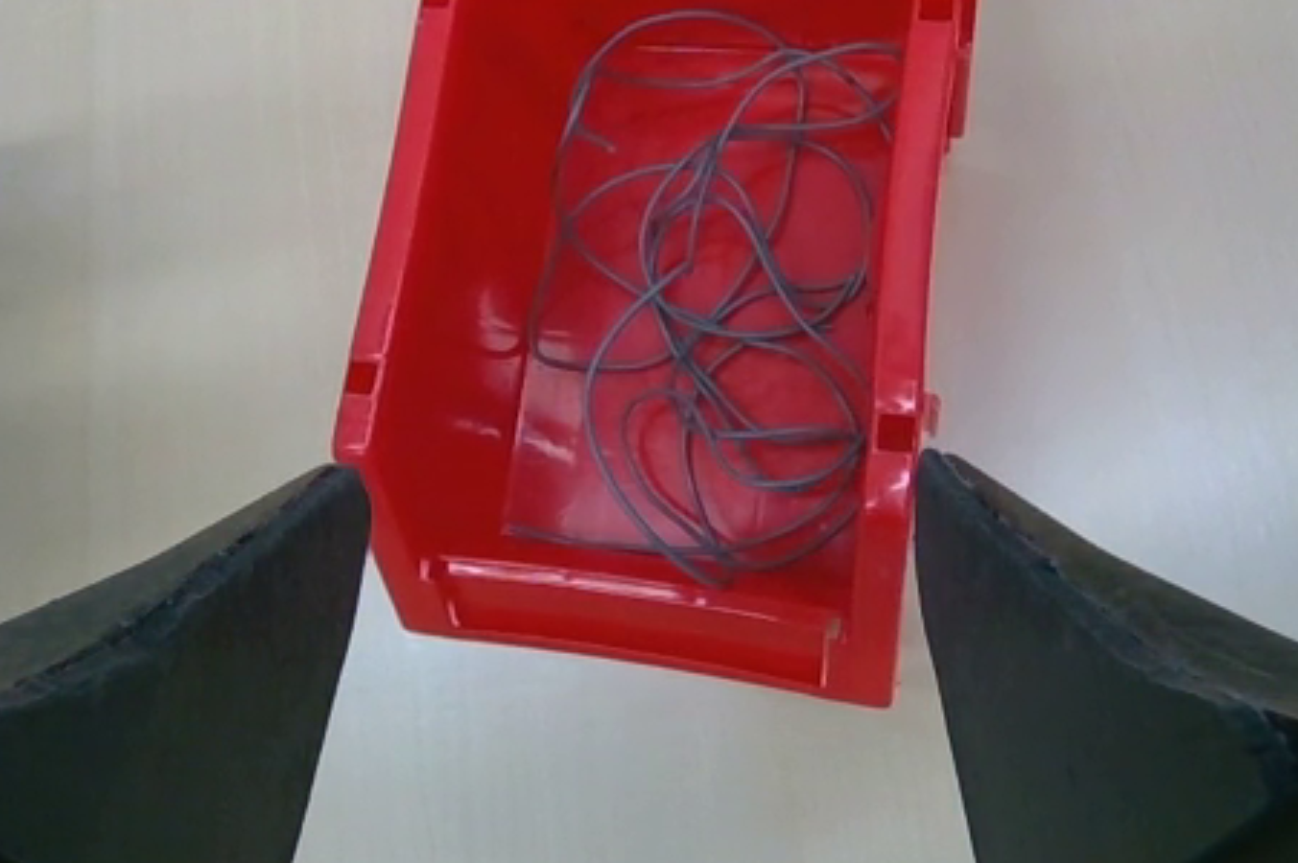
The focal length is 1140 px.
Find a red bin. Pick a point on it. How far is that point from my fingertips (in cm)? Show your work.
Where the fingertips would meet: pixel (636, 486), depth ≈ 14.9 cm
Red bin: pixel (614, 611), depth ≈ 25.4 cm
Ahead = object depth - fingertip depth = 25.4 - 14.9 = 10.5 cm
Right of the fingertips ≈ -0.9 cm
Down from the fingertips ≈ 4.2 cm
Straight-line distance = √(ahead² + right² + down²) = √(10.5² + (-0.9)² + 4.2²) = 11.3 cm
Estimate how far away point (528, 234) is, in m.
0.299
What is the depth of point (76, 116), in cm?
36.5
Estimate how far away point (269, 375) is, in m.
0.332
